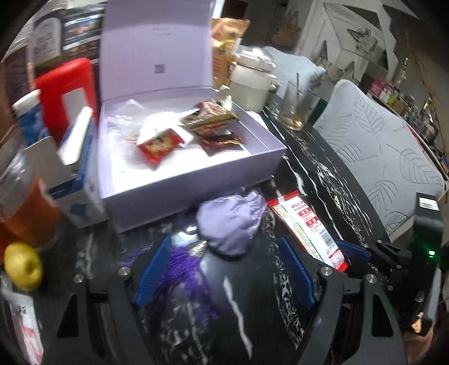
Would a gripper starting at the right edge of the image have less or more risk of hitting the lilac gift box at [156, 51] than one at the left edge?
Answer: less
With columns numbered from the right edge, is the column shift that would bring the lilac gift box at [156, 51] to the centre negative or positive?
Answer: negative
